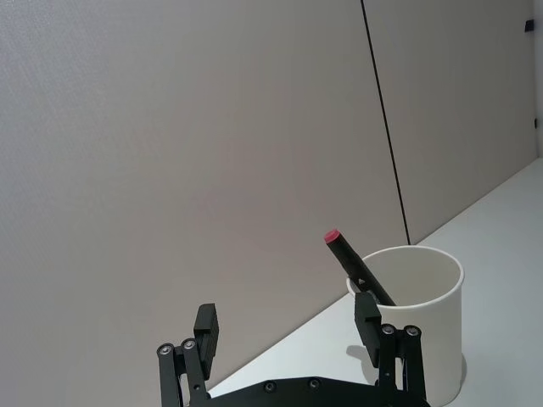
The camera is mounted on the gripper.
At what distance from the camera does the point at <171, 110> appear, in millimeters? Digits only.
314
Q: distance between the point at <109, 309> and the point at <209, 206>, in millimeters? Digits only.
133
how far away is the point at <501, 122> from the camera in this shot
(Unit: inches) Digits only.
23.4
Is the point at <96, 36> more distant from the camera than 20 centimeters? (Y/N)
Y
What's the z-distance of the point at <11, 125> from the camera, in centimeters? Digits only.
25.4
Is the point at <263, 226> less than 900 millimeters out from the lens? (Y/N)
Y
